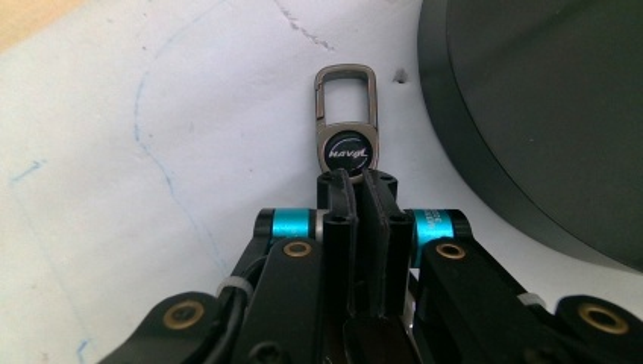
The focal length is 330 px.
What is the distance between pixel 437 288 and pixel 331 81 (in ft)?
0.265

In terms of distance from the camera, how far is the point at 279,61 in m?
0.120

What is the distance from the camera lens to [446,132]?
0.344ft

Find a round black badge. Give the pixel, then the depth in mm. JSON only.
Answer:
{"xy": [349, 153], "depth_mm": 98}

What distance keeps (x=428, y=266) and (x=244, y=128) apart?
0.262 feet

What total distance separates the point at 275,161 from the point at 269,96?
24mm

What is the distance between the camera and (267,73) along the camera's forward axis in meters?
0.120

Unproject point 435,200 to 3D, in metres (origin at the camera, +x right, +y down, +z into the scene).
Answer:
(0.039, 0.006, 0.112)

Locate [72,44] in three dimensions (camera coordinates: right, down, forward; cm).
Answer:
(-9.6, -5.3, 12.6)

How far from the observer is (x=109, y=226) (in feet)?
0.388

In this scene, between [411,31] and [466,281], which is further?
[411,31]

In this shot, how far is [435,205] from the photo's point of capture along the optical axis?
0.112 m

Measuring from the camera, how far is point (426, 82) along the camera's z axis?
10.8 centimetres

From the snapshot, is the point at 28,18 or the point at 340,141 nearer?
the point at 340,141

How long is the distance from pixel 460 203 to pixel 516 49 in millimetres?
58

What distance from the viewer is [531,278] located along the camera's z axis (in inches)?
4.28

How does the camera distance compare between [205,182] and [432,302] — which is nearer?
[432,302]

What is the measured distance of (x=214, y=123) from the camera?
12.0 cm
